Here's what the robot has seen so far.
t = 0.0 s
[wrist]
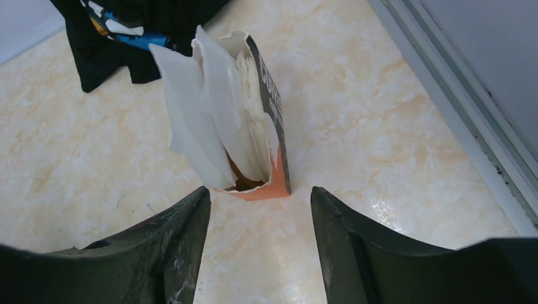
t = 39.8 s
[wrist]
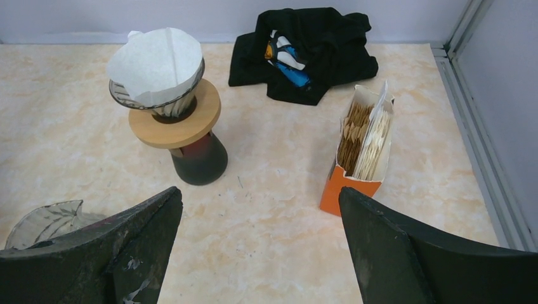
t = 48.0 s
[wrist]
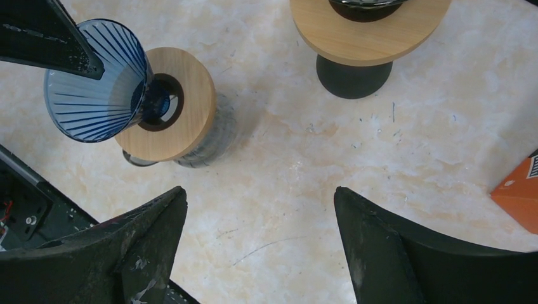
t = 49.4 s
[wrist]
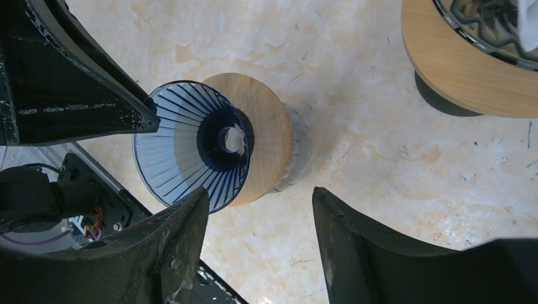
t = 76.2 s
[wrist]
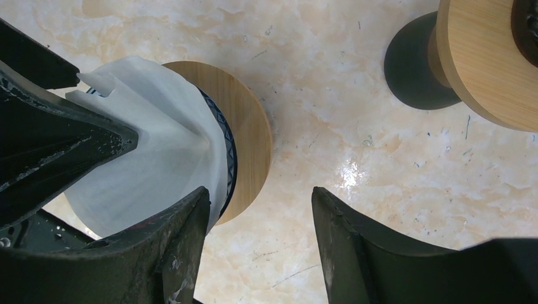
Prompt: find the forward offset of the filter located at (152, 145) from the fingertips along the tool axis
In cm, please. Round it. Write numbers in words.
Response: two centimetres

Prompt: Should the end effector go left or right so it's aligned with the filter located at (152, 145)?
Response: left

